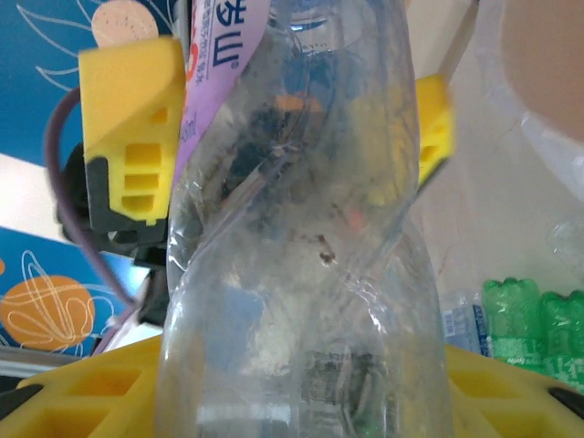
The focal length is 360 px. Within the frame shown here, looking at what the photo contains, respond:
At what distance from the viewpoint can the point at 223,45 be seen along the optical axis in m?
0.081

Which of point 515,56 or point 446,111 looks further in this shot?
point 515,56

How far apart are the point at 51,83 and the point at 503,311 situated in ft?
2.364

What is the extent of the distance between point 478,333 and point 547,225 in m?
0.164

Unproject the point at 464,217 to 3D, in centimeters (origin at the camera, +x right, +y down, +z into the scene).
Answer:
(28.0, -0.2, 57.5)

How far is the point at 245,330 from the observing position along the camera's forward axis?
6.8cm

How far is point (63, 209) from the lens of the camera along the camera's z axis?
210 mm

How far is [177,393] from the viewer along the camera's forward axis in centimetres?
6.3

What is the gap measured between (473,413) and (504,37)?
249 mm

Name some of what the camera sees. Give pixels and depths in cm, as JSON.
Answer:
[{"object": "pink label", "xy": [223, 56], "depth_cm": 8.1}]

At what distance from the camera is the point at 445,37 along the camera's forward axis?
749 millimetres

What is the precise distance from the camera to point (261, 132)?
0.267 ft

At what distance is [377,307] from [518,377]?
0.030m

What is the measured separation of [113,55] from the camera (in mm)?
96

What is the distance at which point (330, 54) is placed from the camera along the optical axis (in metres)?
0.085

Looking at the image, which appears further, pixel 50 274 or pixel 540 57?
pixel 50 274

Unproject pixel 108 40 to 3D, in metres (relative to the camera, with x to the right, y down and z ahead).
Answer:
(-0.290, -0.284, 0.566)

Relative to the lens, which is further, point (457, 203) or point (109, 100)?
point (457, 203)
